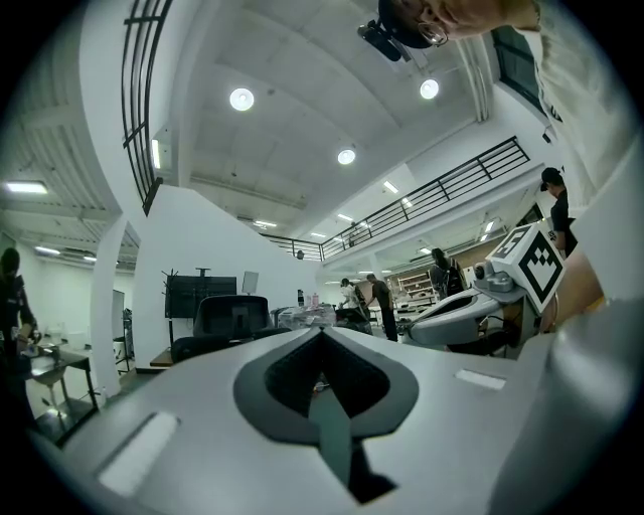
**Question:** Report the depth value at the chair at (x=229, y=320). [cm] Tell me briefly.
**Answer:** The chair at (x=229, y=320) has a depth from the camera of 52.0 cm.

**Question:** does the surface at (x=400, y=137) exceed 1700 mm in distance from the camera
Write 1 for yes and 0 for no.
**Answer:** 1

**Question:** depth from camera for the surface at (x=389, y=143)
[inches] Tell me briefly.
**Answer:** From the lens, the surface at (x=389, y=143) is about 168.8 in away.

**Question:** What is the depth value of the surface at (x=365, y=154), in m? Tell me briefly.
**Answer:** The z-distance from the camera to the surface at (x=365, y=154) is 4.961 m.

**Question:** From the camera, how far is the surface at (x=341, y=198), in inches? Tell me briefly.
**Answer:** The distance from the camera to the surface at (x=341, y=198) is 234.6 in.

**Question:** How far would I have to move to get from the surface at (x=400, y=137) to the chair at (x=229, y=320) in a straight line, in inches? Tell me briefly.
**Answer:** The surface at (x=400, y=137) and the chair at (x=229, y=320) sit about 242.5 in from each other.

